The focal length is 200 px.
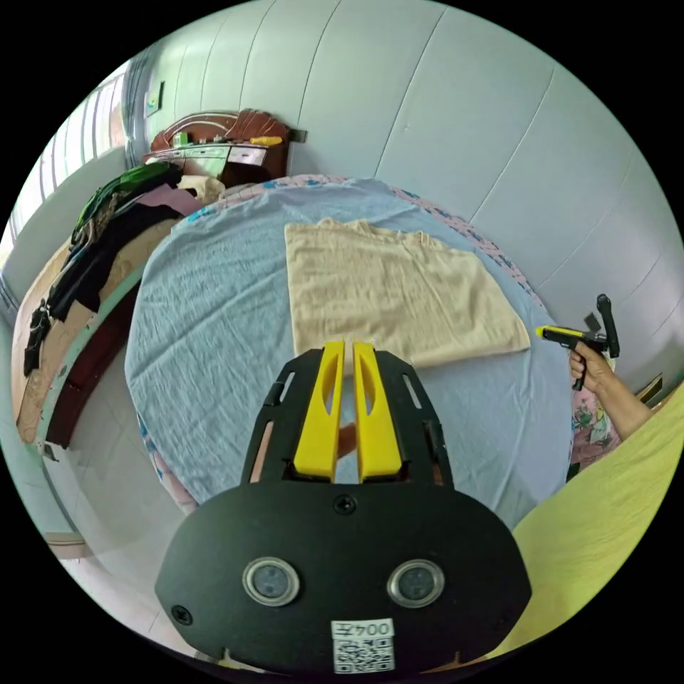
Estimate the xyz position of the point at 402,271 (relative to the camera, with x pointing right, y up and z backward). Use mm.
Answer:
(135, 180, -441)

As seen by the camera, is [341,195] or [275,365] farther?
[341,195]

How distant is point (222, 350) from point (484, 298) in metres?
0.641

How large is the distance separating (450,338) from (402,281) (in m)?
0.164

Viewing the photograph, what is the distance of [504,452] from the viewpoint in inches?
11.08

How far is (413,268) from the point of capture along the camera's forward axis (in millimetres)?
461

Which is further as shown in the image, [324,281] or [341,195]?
[341,195]

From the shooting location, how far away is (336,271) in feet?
1.262

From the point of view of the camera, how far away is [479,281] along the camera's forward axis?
0.526 metres

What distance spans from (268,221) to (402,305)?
39.5cm

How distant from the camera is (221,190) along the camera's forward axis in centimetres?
98.1

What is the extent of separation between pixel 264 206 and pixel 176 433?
0.567 m

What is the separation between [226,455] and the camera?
0.662ft

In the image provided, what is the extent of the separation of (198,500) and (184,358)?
0.198m

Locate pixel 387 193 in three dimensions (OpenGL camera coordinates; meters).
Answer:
(0.191, 0.691, -0.730)

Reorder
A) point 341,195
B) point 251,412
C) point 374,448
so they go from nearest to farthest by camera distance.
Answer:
point 374,448 → point 251,412 → point 341,195

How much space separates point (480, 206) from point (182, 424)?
139.9cm

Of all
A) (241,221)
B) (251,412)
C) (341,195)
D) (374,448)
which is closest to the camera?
(374,448)

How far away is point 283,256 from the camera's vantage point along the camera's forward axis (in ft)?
1.251

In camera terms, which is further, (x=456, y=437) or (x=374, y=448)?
(x=456, y=437)

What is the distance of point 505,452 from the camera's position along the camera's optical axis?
282mm

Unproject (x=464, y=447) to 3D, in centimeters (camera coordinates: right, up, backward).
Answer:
(19.6, -16.3, -27.3)

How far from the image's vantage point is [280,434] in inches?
2.73
